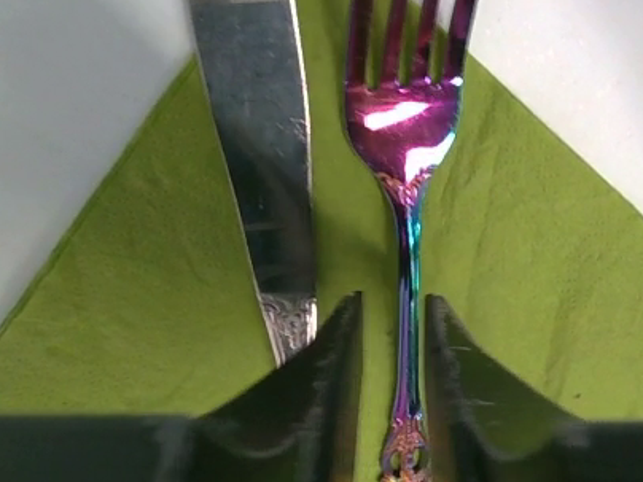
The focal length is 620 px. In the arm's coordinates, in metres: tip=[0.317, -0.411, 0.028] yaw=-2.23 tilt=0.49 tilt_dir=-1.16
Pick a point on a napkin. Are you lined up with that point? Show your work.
Napkin: pixel (570, 261)
Going straight down, the gripper lands at: (381, 286)
Offset right in the picture ≈ 0.052 m
Offset up in the picture ≈ 0.000 m
Picture right, in the arm's axes = (cos(yaw), sin(yaw)) = (cos(-2.23), sin(-2.23)) = (-0.612, -0.790)
Picture up, in the arm's axes = (-sin(yaw), cos(yaw)) = (0.790, -0.612)
Move = offset right × picture right + offset up × picture up = 0.052 × (-0.612, -0.790) + 0.000 × (0.790, -0.612) = (-0.032, -0.041) m
New position = tip + move = (0.317, -0.411) + (-0.032, -0.041) = (0.285, -0.452) m
Length of the move = √((-0.032)² + (-0.041)²) = 0.052 m
Lined up (within 0.02 m)? 0.052 ≥ 0.02, so no
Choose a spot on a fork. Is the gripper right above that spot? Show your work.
Fork: pixel (405, 120)
Going straight down, the gripper lands at: (381, 286)
Offset right in the picture ≈ 0.005 m
Offset up in the picture ≈ 0.044 m
Picture right, in the arm's axes = (cos(yaw), sin(yaw)) = (cos(-2.23), sin(-2.23)) = (-0.612, -0.790)
Picture up, in the arm's axes = (-sin(yaw), cos(yaw)) = (0.790, -0.612)
Move = offset right × picture right + offset up × picture up = 0.005 × (-0.612, -0.790) + 0.044 × (0.790, -0.612) = (0.032, -0.031) m
New position = tip + move = (0.317, -0.411) + (0.032, -0.031) = (0.349, -0.442) m
Length of the move = √(0.032² + (-0.031)²) = 0.045 m
Lined up (within 0.02 m)? 0.045 ≥ 0.02, so no
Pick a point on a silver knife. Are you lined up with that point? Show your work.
Silver knife: pixel (258, 86)
Going straight down, the gripper lands at: (381, 286)
Offset right in the picture ≈ -0.025 m
Offset up in the picture ≈ 0.052 m
Picture right, in the arm's axes = (cos(yaw), sin(yaw)) = (cos(-2.23), sin(-2.23)) = (-0.612, -0.790)
Picture up, in the arm's axes = (-sin(yaw), cos(yaw)) = (0.790, -0.612)
Move = offset right × picture right + offset up × picture up = -0.025 × (-0.612, -0.790) + 0.052 × (0.790, -0.612) = (0.056, -0.012) m
New position = tip + move = (0.317, -0.411) + (0.056, -0.012) = (0.373, -0.423) m
Length of the move = √(0.056² + (-0.012)²) = 0.057 m
Lined up (within 0.02 m)? 0.057 ≥ 0.02, so no
